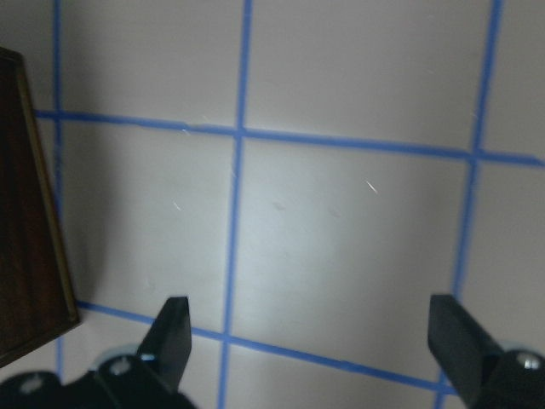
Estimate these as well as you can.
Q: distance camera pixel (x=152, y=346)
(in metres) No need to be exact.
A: Around 0.11 m.
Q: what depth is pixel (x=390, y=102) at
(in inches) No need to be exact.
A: Depth: 15 in.
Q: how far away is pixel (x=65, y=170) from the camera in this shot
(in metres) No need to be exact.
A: The depth is 0.50 m.
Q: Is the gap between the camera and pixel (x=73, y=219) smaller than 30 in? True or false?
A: True.
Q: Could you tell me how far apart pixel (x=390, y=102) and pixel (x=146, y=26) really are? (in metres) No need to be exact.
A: Looks like 0.28 m.
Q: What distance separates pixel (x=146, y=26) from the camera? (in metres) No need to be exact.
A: It's 0.44 m away.
